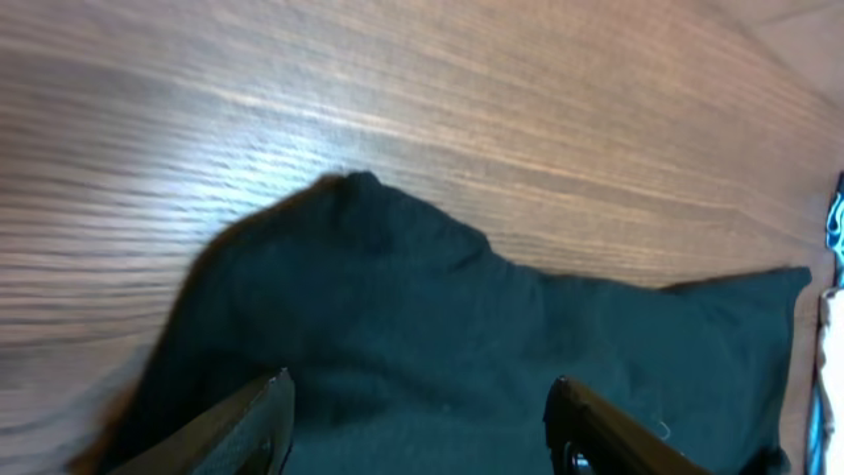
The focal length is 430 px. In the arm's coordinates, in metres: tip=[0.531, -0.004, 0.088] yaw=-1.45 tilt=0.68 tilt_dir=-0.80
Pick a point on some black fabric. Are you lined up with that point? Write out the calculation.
Black fabric: at (352, 290)
Where the gripper would land if it went straight down: (309, 317)
Error right in the picture ≈ 0.016 m
Error up in the picture ≈ 0.009 m
Picture right, in the arm's axes = (cos(yaw), sin(yaw)) = (cos(-1.45), sin(-1.45)) = (0.121, -0.993)
Picture up, in the arm's axes = (-sin(yaw), cos(yaw)) = (0.993, 0.121)
Move = error right * picture right + error up * picture up = 0.016 * (0.121, -0.993) + 0.009 * (0.993, 0.121) = (0.011, -0.015) m
Goal = tip + move = (0.531, -0.004) + (0.011, -0.015) = (0.542, -0.019) m
Length of the move = sqrt(0.011^2 + (-0.015)^2) = 0.019 m
Lined up (within 0.02 m)? 0.019 < 0.02, so yes
